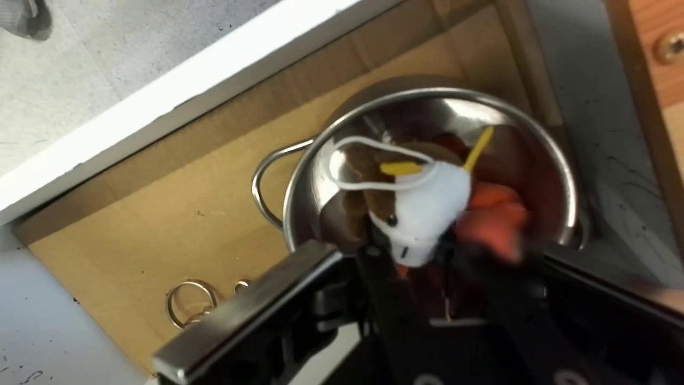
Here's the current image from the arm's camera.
measured depth of the spot at pixel (x=664, y=190) ... 0.117 meters
measured depth of the spot at pixel (x=327, y=266) ... 0.111 meters
measured depth of the spot at pixel (x=49, y=186) ... 0.177 meters
measured depth of the spot at pixel (x=599, y=214) ... 0.189 meters
measured depth of the spot at pixel (x=243, y=124) ... 0.216 meters
measured depth of the spot at pixel (x=318, y=43) ... 0.170 meters
the spot at pixel (x=23, y=274) camera distance ... 0.257 meters
